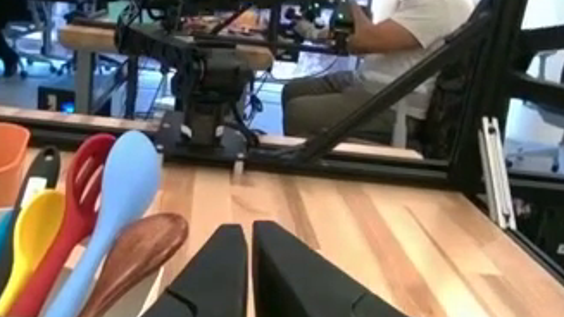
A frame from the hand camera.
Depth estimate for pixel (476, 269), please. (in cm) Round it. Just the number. 58
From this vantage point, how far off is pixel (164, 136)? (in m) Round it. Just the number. 0.76
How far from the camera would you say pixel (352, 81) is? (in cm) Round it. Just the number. 249
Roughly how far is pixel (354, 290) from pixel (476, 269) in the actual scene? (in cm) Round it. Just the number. 54
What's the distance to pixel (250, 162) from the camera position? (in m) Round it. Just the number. 0.76
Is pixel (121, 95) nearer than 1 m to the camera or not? No.
